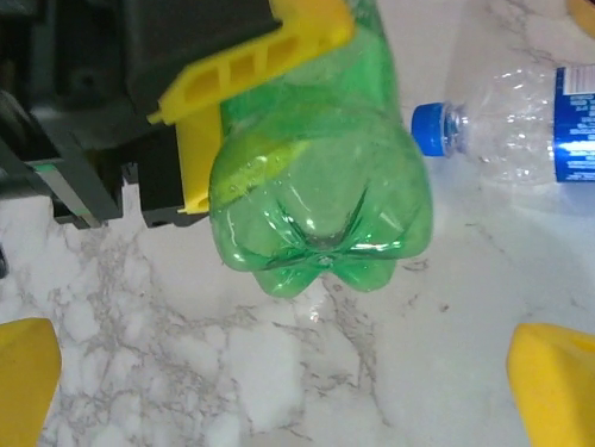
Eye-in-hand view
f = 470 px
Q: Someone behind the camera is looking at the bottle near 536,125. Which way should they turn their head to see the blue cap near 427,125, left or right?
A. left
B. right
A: A. left
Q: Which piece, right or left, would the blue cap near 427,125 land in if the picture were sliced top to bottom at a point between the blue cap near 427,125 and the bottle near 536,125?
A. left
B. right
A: A. left
